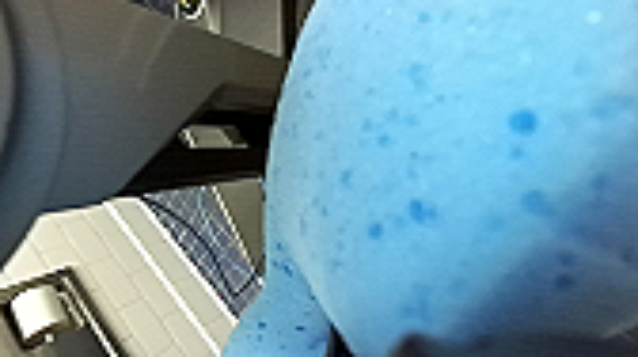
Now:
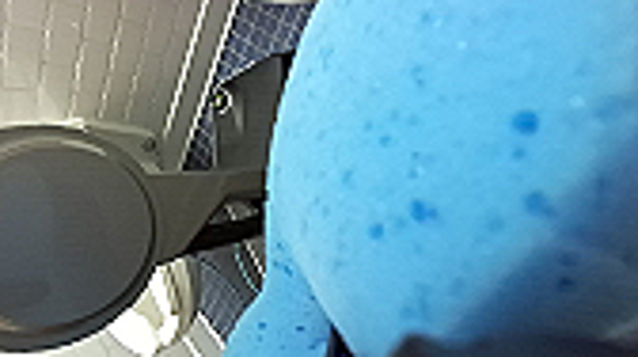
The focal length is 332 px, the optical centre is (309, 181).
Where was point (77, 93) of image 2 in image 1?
out of view
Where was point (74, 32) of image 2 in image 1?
out of view
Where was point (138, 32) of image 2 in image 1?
out of view
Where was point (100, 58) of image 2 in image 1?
out of view
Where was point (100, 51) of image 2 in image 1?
out of view
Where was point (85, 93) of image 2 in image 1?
out of view
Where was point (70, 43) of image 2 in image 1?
out of view
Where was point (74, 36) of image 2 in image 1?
out of view
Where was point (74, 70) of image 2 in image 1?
out of view
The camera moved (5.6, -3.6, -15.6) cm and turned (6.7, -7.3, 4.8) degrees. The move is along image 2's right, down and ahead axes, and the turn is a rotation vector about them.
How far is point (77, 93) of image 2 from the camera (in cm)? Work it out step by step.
In image 1: out of view, so can't triangulate
Estimated depth ≈ 91.4 cm
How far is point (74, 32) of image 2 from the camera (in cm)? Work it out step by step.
In image 1: out of view, so can't triangulate
Estimated depth ≈ 83.8 cm
